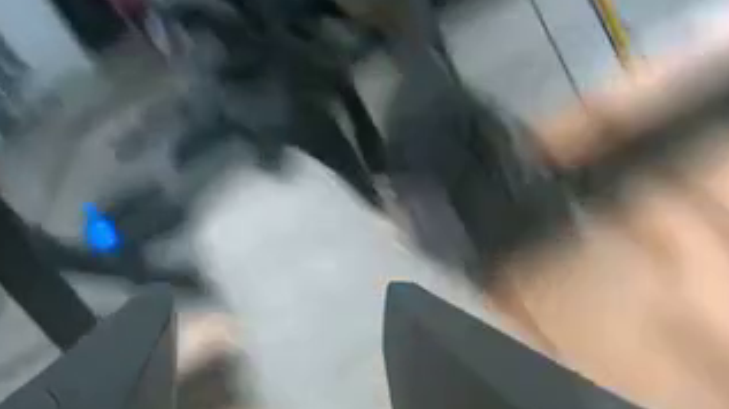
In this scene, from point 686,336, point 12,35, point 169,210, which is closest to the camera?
point 686,336

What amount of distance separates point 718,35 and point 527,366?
0.786 metres

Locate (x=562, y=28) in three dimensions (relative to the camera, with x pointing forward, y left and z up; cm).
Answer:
(304.2, -73.7, 68.0)

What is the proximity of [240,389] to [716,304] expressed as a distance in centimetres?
39.3

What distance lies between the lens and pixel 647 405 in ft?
1.654

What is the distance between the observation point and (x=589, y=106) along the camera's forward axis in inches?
30.71

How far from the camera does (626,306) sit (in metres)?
0.577

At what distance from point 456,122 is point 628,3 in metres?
2.573

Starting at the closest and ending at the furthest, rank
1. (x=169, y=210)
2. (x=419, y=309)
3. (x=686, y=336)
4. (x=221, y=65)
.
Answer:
(x=419, y=309)
(x=221, y=65)
(x=686, y=336)
(x=169, y=210)

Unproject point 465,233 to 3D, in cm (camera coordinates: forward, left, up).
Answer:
(66.0, -8.1, -2.4)

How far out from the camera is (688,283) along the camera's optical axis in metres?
0.568

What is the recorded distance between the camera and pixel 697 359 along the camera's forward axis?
0.514 meters

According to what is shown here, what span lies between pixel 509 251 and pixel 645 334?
145 mm

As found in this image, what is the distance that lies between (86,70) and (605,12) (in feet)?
17.133

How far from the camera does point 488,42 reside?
3.297m

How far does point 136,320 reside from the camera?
0.284ft

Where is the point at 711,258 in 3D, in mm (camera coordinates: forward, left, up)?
(577, -237, -37)

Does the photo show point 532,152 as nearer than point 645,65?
Yes

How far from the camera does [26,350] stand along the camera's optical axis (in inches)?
123.97

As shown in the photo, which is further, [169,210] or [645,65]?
[169,210]

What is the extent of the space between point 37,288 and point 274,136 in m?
0.300

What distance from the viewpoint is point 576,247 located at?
0.650 meters

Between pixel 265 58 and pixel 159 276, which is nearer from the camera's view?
pixel 265 58
